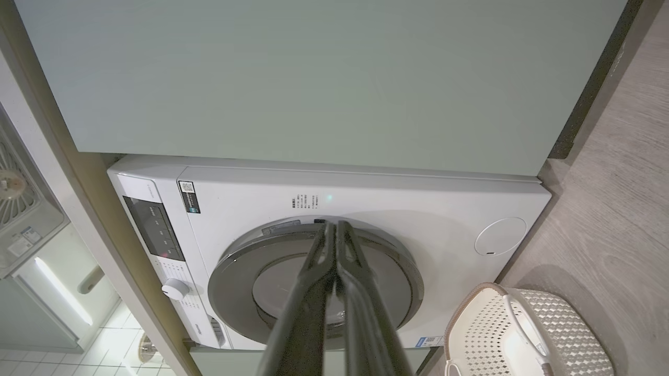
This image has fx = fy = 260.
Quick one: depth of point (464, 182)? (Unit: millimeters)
Looks like 474mm.
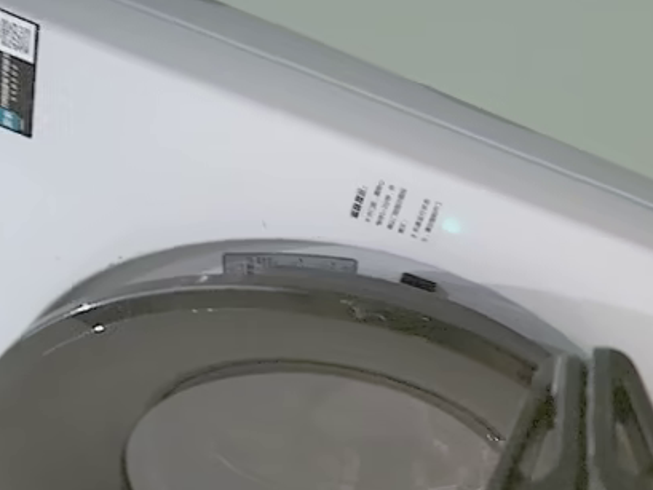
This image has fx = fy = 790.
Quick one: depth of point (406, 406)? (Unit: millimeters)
Looks like 559mm.
